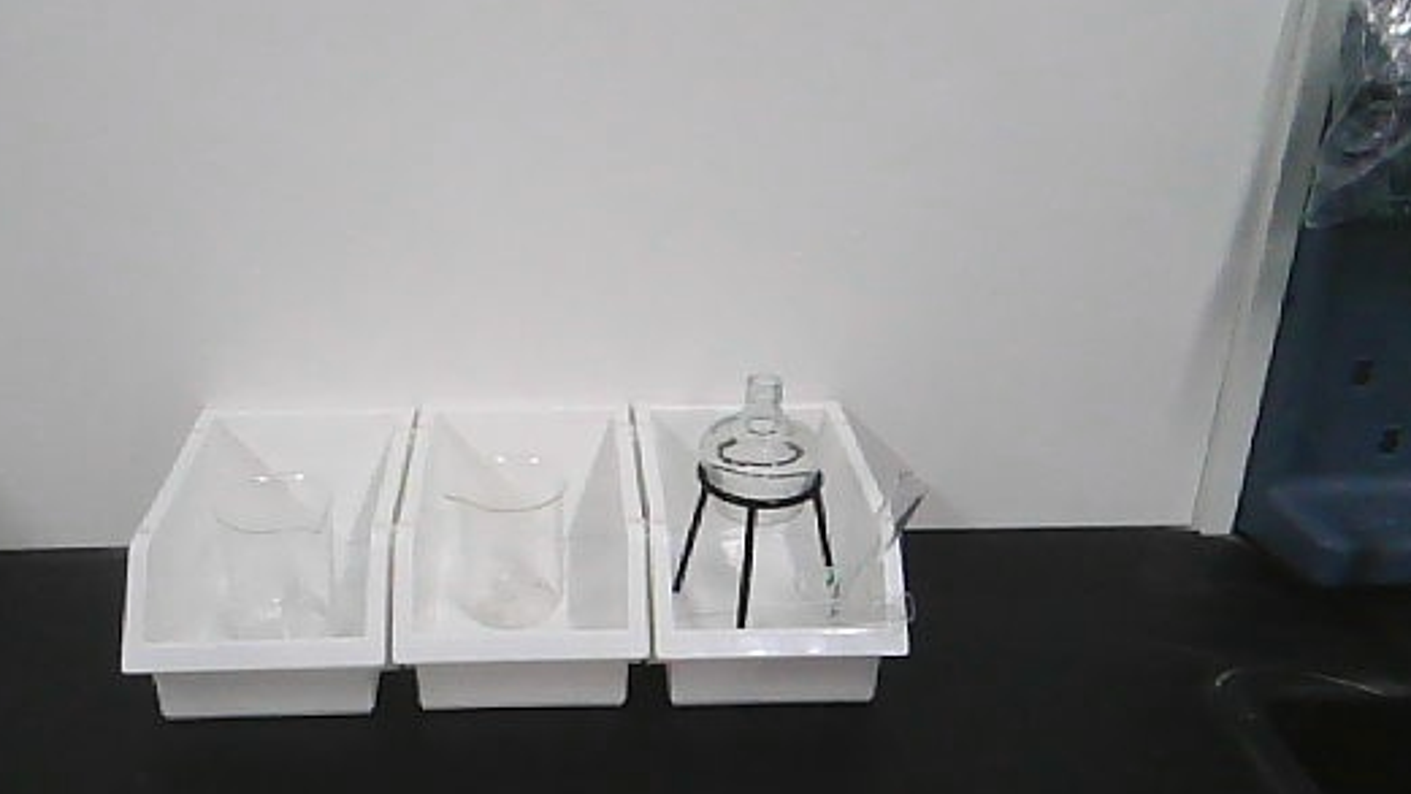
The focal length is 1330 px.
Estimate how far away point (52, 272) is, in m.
0.936
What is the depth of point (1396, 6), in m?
0.825
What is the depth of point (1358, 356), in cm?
96.7
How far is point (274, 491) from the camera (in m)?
0.985
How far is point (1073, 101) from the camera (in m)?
0.918
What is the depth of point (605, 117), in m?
0.903
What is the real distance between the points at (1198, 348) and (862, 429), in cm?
26.0
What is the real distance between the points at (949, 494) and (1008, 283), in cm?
17.2
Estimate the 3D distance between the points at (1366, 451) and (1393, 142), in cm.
27.1
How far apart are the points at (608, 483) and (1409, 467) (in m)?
0.608
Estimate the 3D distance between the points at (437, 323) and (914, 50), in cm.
37.9
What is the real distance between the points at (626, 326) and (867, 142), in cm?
21.2
